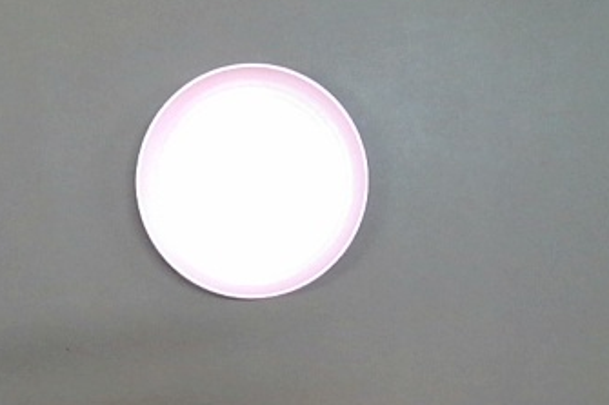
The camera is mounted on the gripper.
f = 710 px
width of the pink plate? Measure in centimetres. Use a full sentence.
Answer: The estimated width of the pink plate is 19.5 cm.
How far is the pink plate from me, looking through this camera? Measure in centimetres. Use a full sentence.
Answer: The pink plate appears at a camera distance of 60.4 cm.
